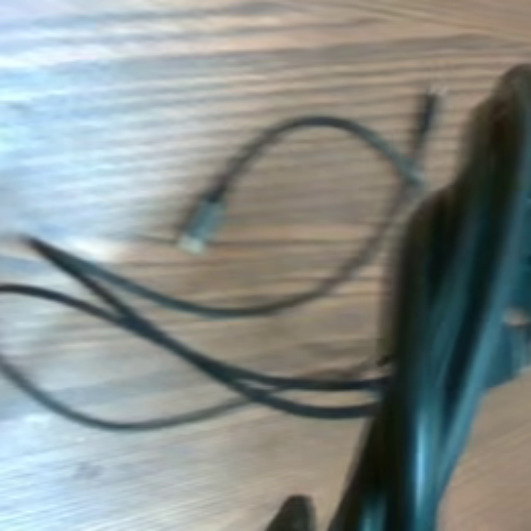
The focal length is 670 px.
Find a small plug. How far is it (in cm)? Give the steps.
Location: (206, 218)
Edges: (186, 251), (219, 196)
Span in pixels = sqrt((219 - 186)^2 + (251 - 196)^2) = 64 px
Real span ≈ 3.4 cm
Distance from the camera = focal length * real span / span in pixels = 670 * 3.4 / 64 = 35.6 cm
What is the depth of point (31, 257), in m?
0.303
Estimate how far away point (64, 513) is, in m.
0.323
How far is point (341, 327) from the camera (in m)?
0.410
